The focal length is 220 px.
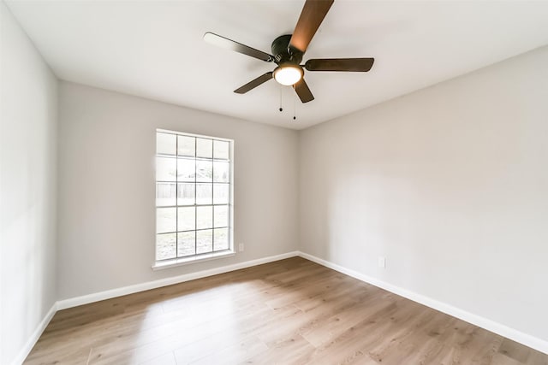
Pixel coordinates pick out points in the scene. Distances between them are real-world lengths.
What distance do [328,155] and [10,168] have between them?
11.8 ft

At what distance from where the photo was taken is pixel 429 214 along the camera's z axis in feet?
8.21

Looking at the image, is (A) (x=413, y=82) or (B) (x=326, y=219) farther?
(B) (x=326, y=219)

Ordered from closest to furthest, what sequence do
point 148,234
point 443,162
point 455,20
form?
point 455,20, point 443,162, point 148,234

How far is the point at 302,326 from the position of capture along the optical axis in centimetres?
212

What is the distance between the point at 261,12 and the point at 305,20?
41cm

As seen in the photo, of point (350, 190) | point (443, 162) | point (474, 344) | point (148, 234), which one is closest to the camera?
point (474, 344)

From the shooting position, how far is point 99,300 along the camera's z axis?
2.54m

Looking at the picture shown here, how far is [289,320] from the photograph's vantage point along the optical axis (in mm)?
2201

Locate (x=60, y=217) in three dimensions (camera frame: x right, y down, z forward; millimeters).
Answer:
(-2351, 386, 2381)

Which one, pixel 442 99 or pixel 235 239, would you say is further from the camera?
pixel 235 239

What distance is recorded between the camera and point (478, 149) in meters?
2.16

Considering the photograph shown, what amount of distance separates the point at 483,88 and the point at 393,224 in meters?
1.71

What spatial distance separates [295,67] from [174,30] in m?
0.98

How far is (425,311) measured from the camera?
2.37 m

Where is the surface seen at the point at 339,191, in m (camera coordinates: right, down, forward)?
(1.08, 0.16, 3.57)

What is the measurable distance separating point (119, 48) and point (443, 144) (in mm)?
3350

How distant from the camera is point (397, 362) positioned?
1.70m

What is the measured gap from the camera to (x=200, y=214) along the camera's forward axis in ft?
11.0

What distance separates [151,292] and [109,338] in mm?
840

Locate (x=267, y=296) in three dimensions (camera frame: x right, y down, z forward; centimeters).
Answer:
(-8, 142, 269)

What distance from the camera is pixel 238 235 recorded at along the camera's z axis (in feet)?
11.8
